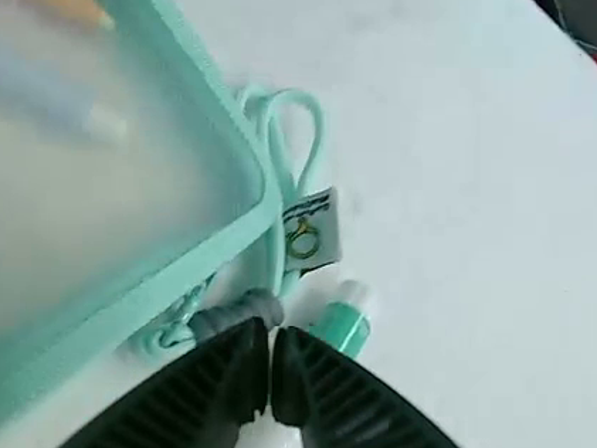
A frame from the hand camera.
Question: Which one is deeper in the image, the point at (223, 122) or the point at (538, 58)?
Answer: point at (538, 58)

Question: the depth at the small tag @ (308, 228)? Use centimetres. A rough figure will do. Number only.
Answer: 25

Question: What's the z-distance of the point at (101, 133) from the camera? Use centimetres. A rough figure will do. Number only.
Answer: 22

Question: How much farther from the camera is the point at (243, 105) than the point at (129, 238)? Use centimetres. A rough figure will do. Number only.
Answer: 4

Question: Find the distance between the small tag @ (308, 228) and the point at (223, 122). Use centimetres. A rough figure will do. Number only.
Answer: 5

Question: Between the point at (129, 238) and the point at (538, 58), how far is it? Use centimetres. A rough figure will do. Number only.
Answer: 31

